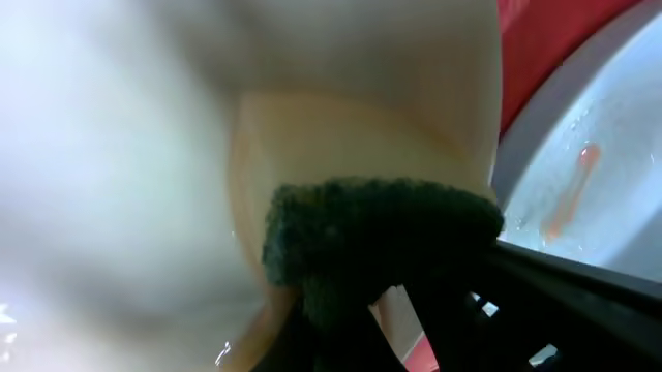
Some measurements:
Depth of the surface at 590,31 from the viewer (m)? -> 0.114 meters.
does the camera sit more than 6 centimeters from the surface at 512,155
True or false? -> True.
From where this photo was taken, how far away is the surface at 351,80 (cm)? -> 8.3 centimeters.
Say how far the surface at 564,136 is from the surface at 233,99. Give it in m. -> 0.123 meters.
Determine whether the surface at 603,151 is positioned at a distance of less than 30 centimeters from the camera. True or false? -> True.
